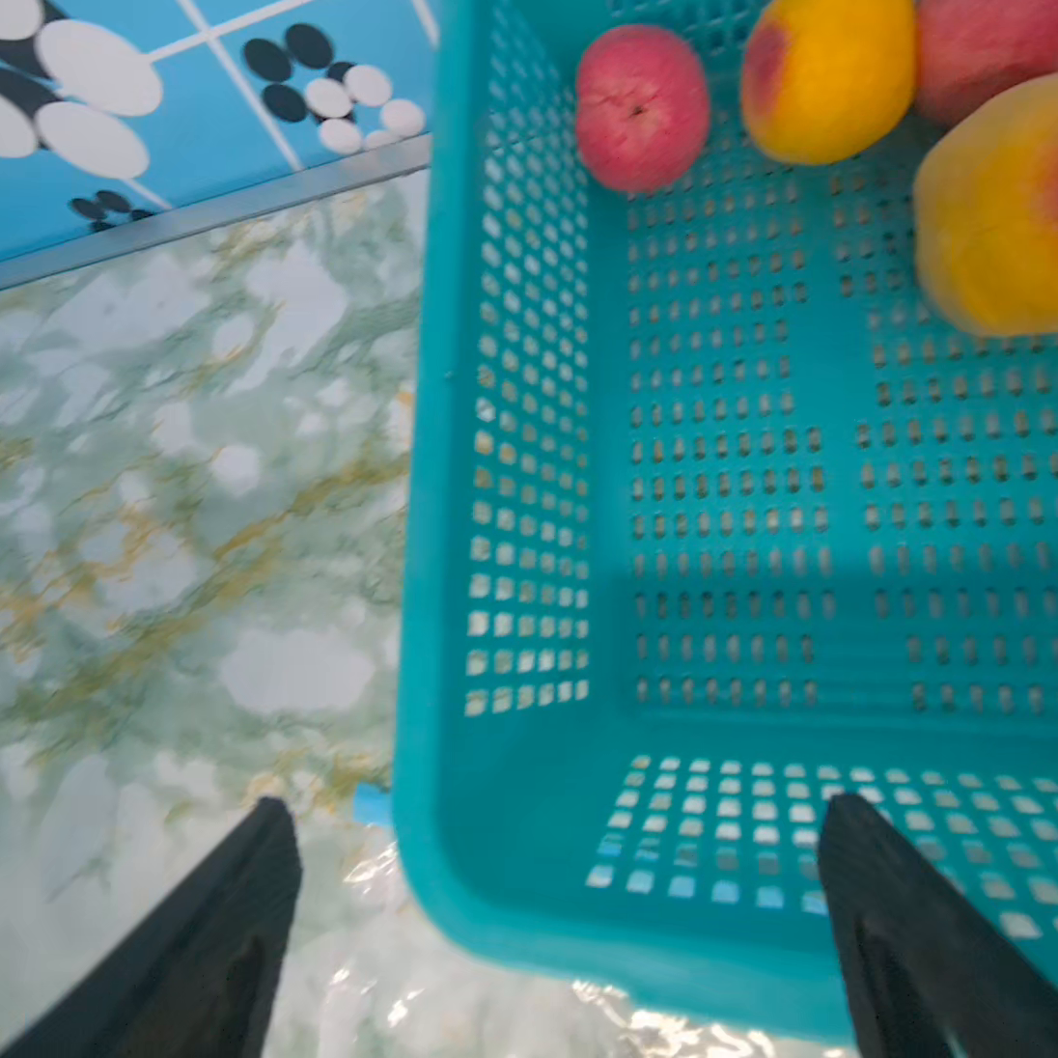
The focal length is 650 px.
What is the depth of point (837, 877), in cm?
9.0
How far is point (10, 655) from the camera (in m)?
0.36
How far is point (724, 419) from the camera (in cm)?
27.1
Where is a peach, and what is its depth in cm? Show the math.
Pixel: (642, 90)
Edges: (577, 109), (709, 109)
Apparent span = 709 - 577 = 132 px
Actual span ≈ 5.4 cm
Distance from the camera = focal length * actual span / apparent span = 650 * 5.4 / 132 = 26.6 cm
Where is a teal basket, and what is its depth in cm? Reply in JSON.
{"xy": [809, 548], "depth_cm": 25.1}
